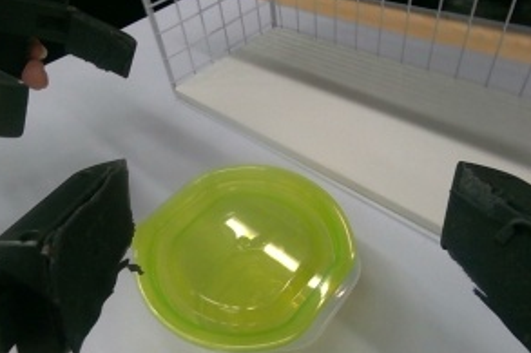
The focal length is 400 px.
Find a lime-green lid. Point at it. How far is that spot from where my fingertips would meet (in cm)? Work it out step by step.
Where the fingertips would meet: at (278, 187), depth ≈ 11.2 cm
Lime-green lid: at (243, 248), depth ≈ 19.7 cm
Ahead = object depth - fingertip depth = 19.7 - 11.2 = 8.5 cm
Right of the fingertips ≈ -1.1 cm
Down from the fingertips ≈ 3.6 cm
Distance = √(ahead² + right² + down²) = √(8.5² + (-1.1)² + 3.6²) = 9.3 cm
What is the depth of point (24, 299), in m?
0.07
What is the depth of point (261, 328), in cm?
16.2
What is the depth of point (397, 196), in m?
0.26
